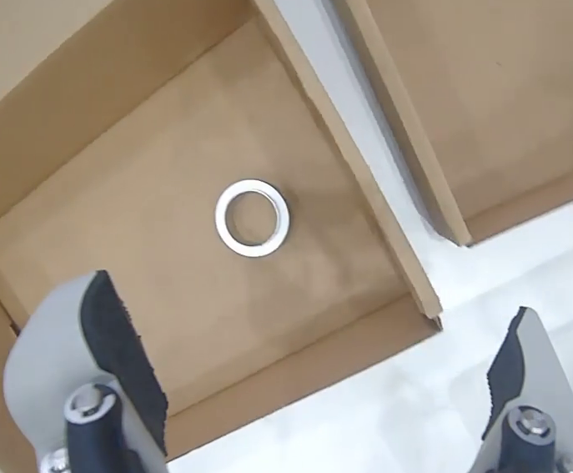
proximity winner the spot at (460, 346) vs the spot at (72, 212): the spot at (460, 346)
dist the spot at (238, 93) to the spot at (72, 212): 15.2 cm
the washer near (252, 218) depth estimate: 27.6 cm
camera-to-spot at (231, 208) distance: 27.5 cm
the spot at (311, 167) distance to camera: 26.4 cm
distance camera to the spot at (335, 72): 26.0 cm
